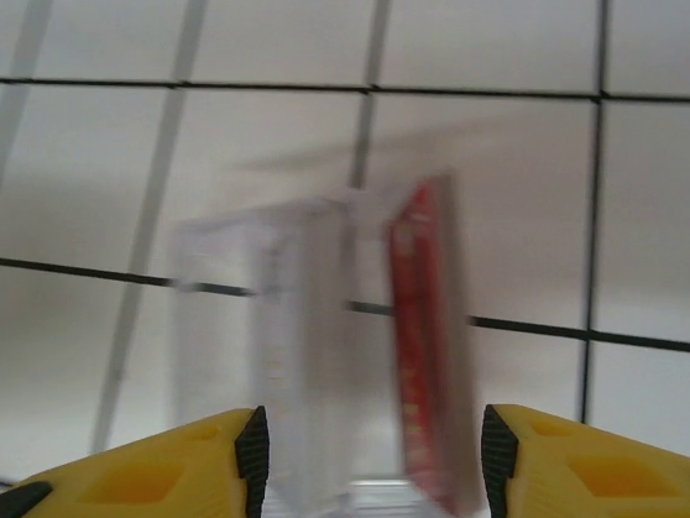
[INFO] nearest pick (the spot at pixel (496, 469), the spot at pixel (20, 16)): the spot at pixel (496, 469)
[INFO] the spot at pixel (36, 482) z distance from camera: 0.067 m
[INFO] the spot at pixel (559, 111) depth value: 0.203 m
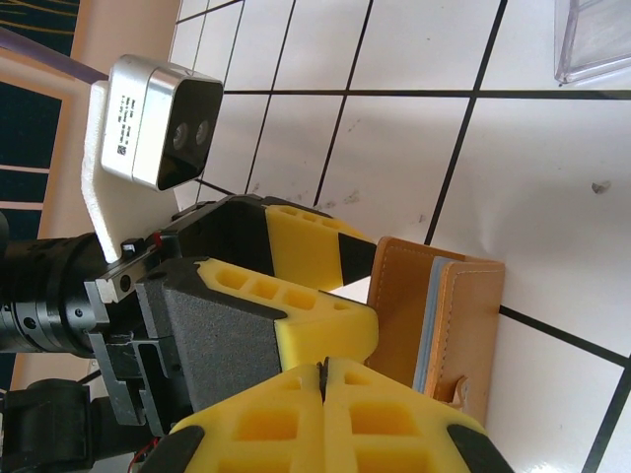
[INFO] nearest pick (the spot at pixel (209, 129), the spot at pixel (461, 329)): the spot at pixel (461, 329)
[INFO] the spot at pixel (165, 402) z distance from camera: 0.137 m
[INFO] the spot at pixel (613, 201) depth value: 0.153 m
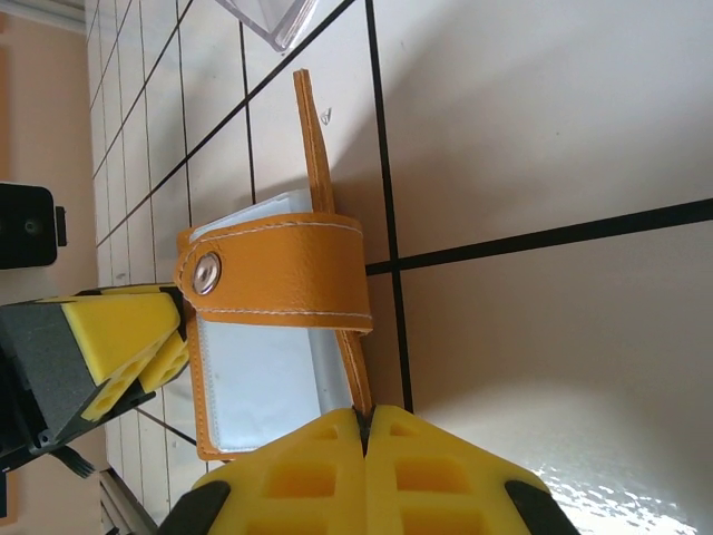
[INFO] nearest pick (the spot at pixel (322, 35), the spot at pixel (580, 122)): the spot at pixel (580, 122)
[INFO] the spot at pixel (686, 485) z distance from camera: 0.084 m
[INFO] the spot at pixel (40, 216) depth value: 0.224 m
